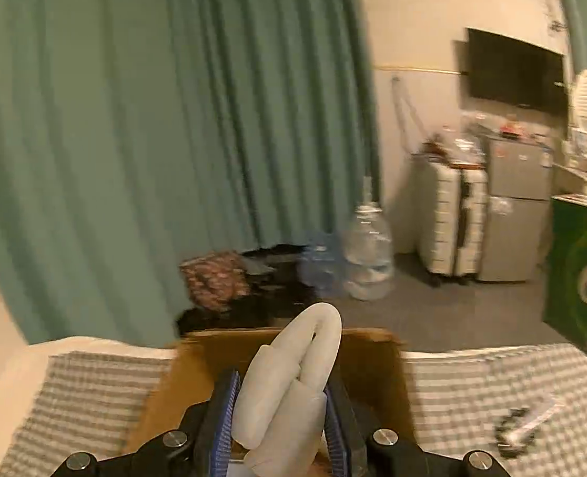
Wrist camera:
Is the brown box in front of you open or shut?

The brown box is open at the top.

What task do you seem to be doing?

Probably moving items into or out of a box

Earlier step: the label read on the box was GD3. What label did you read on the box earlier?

GD3

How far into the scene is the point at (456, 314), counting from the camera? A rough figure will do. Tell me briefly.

From the viewpoint of this photo, the point at (456, 314) is 5 ft away.

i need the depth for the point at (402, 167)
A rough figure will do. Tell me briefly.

Relative to the camera, the point at (402, 167) sits at a depth of 6 ft.

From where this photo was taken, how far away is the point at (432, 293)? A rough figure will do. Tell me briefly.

Relative to the camera, the point at (432, 293) sits at a depth of 5 ft.

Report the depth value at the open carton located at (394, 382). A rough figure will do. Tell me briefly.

Looking through the camera, the open carton located at (394, 382) is about 1 ft away.

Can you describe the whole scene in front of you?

My gripper is in front of a brown box resting on a checked cloth, with a small dark and white item lying on the cloth to the right. Behind are a long green curtain, clear water bottles and some items on the floor. Further back are a pale suitcase, a grey fridge and a dark screen on the wall.

